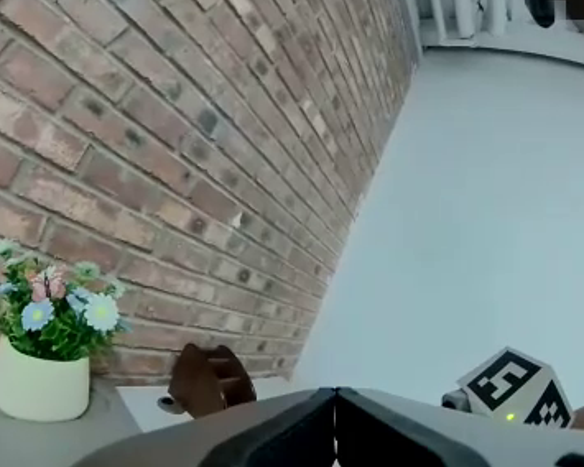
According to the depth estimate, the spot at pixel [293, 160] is twenty-six inches from the camera.
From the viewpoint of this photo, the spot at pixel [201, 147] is eighteen inches away.
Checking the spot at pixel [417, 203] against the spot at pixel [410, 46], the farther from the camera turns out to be the spot at pixel [410, 46].
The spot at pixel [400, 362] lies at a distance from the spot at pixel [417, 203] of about twenty-five inches.
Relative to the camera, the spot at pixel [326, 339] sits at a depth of thirty-four inches.
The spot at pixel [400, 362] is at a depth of twenty-eight inches.
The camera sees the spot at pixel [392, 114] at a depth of forty-three inches.
